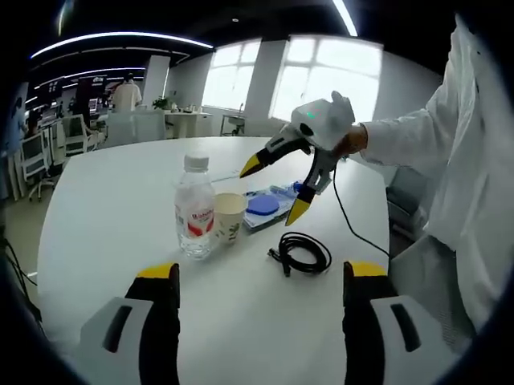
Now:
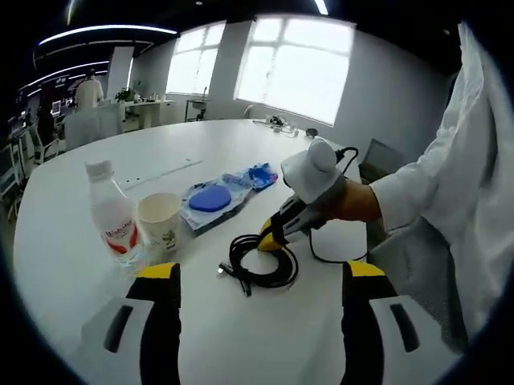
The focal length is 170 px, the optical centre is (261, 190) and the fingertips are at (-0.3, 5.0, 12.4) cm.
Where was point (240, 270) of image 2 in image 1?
[285, 256]
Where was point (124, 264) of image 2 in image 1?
[192, 247]
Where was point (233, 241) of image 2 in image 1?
[282, 236]
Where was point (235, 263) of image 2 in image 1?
[282, 251]
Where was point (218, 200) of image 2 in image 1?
[268, 206]
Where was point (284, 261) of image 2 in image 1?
[319, 254]
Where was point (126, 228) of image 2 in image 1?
[209, 214]
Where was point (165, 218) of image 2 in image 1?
[235, 212]
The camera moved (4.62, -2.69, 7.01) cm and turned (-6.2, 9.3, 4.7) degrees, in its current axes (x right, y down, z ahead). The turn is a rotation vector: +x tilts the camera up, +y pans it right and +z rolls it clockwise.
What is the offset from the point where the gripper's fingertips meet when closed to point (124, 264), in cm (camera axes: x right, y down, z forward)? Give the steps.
Match in image 1: (192, 247)
Lens distortion: too large to triangulate
Depth ≈ 15.5 cm
Right of the camera ≈ -18.4 cm
Down from the camera ≈ 9.9 cm
Offset = (right, down, depth) - fingertips = (-18.4, 9.9, 15.5) - (-0.3, 5.0, 12.4) = (-18.1, 4.9, 3.1) cm
Between the fingers? no
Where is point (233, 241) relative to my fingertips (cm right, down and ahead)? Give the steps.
Match in image 1: (282, 236)
Lens distortion: too large to triangulate
Depth ≈ 28.1 cm
Right of the camera ≈ -4.9 cm
Down from the camera ≈ 8.8 cm
Offset = (right, down, depth) - fingertips = (-4.9, 8.8, 28.1) - (-0.3, 5.0, 12.4) = (-4.6, 3.8, 15.7) cm
Between the fingers? no
